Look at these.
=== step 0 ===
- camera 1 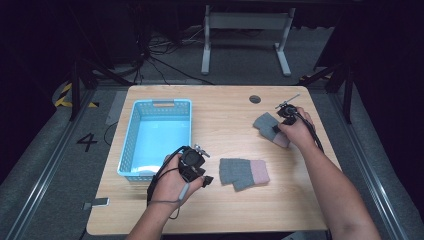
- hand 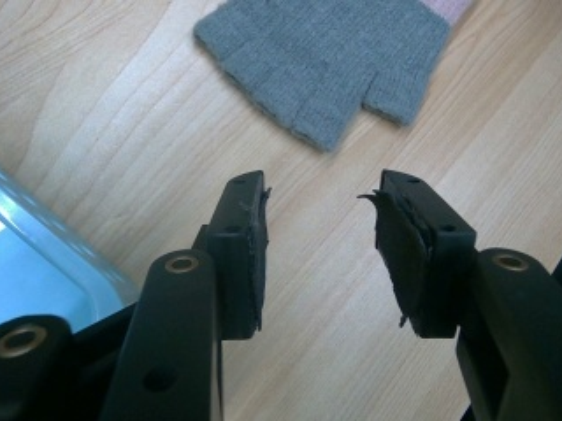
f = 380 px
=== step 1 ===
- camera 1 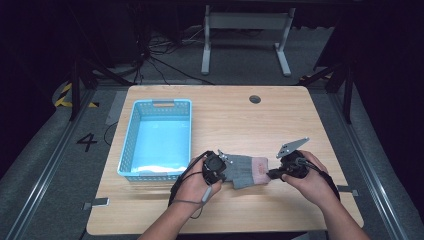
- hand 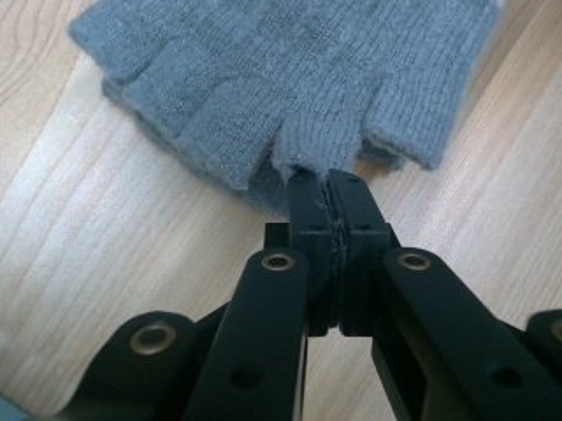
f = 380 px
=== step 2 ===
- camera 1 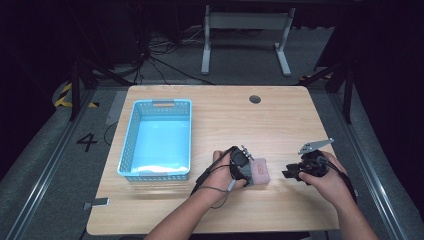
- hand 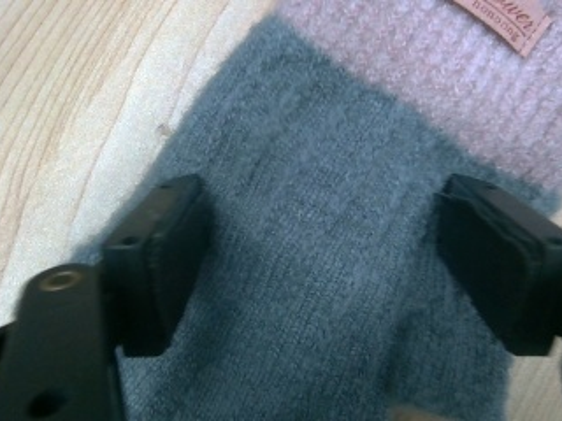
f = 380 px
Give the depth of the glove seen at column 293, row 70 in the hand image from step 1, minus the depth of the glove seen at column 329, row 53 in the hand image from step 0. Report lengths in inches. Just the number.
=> -2.2
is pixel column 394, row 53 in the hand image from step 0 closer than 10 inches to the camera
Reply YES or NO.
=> YES
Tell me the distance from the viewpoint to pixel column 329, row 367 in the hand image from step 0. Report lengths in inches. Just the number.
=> 7.1
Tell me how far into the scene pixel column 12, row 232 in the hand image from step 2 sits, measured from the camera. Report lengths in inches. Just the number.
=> 4.6
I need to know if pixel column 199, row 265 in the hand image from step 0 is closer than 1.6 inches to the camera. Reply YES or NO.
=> NO
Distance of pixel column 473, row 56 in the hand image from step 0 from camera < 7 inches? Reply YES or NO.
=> NO
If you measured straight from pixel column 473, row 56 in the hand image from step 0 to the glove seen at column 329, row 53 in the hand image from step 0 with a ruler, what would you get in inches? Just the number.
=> 3.7
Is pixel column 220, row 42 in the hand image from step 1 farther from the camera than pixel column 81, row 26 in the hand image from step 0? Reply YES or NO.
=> NO
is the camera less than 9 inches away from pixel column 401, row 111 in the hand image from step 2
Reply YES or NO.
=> YES
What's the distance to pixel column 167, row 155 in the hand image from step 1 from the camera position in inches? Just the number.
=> 6.0
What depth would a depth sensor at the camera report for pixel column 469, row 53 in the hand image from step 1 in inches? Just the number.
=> 4.9
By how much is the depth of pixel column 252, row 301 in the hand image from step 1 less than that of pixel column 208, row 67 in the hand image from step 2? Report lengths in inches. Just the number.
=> 2.2
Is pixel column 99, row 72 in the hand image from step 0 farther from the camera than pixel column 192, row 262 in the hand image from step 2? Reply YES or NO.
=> YES
